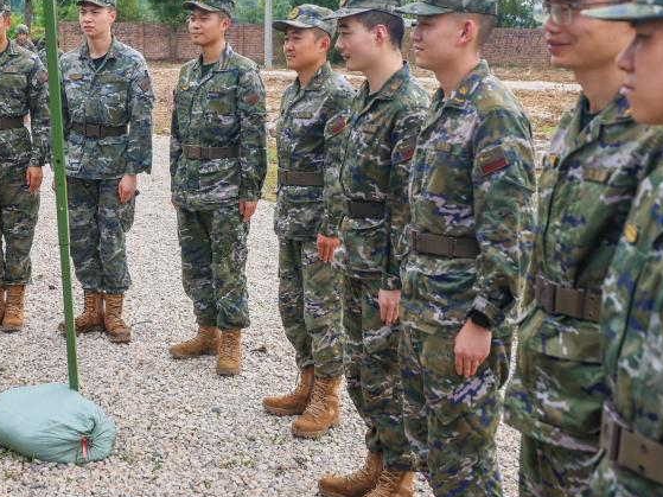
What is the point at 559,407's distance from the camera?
221 centimetres

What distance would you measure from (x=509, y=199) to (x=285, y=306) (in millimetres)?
2187

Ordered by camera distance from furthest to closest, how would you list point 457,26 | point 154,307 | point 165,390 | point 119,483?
point 154,307, point 165,390, point 119,483, point 457,26

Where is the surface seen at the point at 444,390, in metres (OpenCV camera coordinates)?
(0.36, 0.47, 2.91)

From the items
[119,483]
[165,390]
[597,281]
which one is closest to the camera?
[597,281]

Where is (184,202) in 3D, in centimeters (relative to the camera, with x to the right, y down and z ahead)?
(-93, -29, 526)

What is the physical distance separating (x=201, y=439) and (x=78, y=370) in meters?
1.18

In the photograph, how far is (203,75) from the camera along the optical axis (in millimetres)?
5250

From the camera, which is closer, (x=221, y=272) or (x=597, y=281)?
(x=597, y=281)

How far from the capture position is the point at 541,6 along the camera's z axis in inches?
95.9

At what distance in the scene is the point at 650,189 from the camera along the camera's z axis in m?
1.80

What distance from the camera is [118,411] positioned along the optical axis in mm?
4675

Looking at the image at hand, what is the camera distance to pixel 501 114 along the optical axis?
9.27ft

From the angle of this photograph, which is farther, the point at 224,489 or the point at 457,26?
the point at 224,489

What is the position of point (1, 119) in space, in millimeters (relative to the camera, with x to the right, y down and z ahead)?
(-2284, -898, 5652)

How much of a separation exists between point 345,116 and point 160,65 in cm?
3263

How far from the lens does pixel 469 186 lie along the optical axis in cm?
289

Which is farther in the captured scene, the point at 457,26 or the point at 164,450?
the point at 164,450

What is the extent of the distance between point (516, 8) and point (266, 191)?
36.1 metres

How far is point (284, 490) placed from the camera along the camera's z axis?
396 cm

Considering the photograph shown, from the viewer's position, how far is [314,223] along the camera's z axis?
14.8ft

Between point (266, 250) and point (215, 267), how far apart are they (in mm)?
2969

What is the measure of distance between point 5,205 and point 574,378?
466 cm
